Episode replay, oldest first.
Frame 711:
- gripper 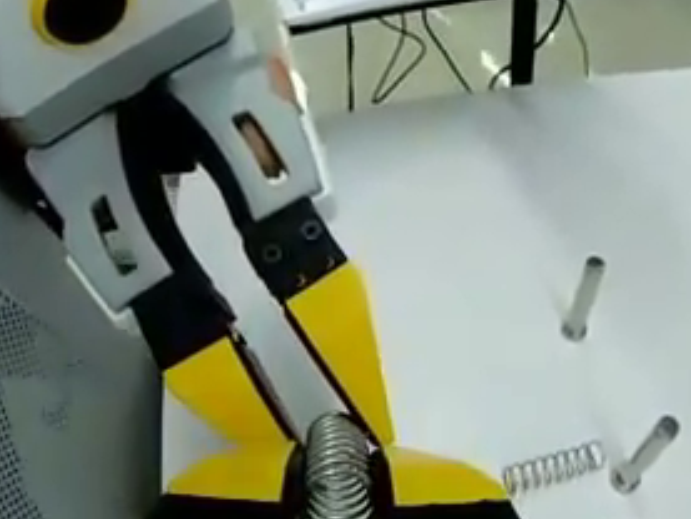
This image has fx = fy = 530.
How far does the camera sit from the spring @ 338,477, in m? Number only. 0.11
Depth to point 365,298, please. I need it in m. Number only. 0.14
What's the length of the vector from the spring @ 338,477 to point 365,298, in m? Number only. 0.05
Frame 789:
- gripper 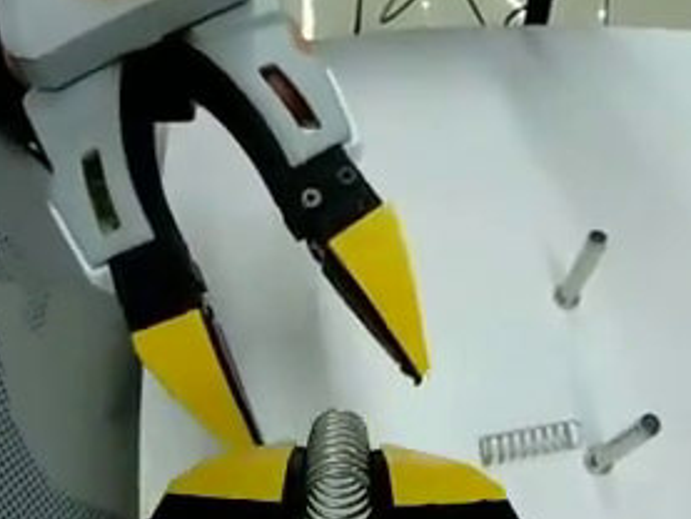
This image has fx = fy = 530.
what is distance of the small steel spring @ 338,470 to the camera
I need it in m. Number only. 0.11
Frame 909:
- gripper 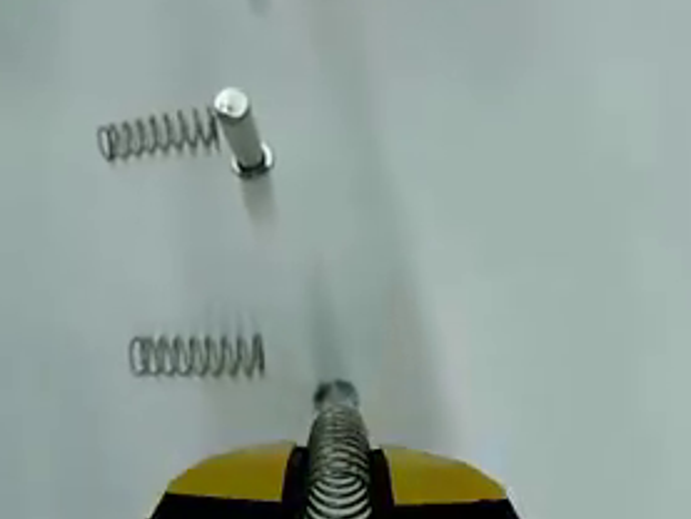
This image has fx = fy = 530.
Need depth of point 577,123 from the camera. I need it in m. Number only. 0.23
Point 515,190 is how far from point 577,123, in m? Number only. 0.05
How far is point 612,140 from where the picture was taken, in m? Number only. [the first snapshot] 0.45
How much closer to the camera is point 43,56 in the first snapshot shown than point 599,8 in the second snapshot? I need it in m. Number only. 2.01
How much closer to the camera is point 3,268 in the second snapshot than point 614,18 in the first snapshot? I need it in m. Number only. 2.62
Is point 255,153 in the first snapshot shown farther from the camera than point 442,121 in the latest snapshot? No
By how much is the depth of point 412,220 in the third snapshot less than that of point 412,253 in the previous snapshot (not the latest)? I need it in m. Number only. 0.11
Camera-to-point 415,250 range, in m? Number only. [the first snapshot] 0.37
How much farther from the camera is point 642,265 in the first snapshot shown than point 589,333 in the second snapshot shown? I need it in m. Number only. 0.05
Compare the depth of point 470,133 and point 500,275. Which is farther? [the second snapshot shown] point 470,133
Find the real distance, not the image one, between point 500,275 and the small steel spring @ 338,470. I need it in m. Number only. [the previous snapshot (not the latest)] 0.23
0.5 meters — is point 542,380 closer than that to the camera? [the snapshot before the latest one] Yes
